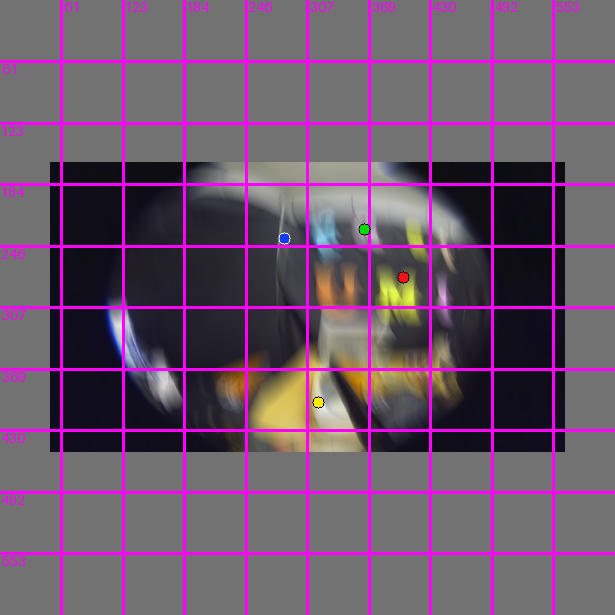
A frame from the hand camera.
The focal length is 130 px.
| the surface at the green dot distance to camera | 73.8 centimeters |
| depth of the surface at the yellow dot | 26.6 centimeters |
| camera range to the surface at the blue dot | 91.9 centimeters |
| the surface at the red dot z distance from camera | 70.2 centimeters |
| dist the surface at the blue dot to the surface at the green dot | 64.7 centimeters |
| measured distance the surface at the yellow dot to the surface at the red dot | 97.0 centimeters |
